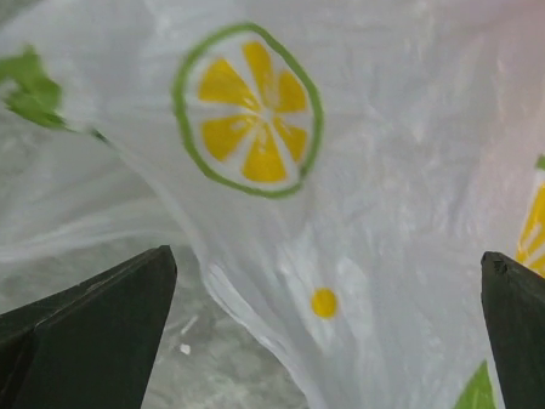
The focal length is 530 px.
What's the distance between the surface at (512, 405) and the surface at (123, 95) in metres? Return JSON.
=> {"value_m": 0.146}
If I drew a straight line from the surface at (29, 50) to the surface at (261, 322), how long would it be in metres? Return JSON.
=> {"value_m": 0.119}
Give me the depth of the surface at (359, 47). Answer in metres. Return JSON.
=> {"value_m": 0.217}
Where along the depth axis is the surface at (123, 95), counting from the camera in metres? Return JSON.
=> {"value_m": 0.178}
What is the distance between the camera and the surface at (512, 405) in metres? Return JSON.
=> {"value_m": 0.115}
Depth estimate for the surface at (290, 254), please. Answer in metres. Return JSON.
=> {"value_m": 0.208}
does the camera sit more than 0.4 m from the surface at (261, 322)
Return JSON.
=> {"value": false}
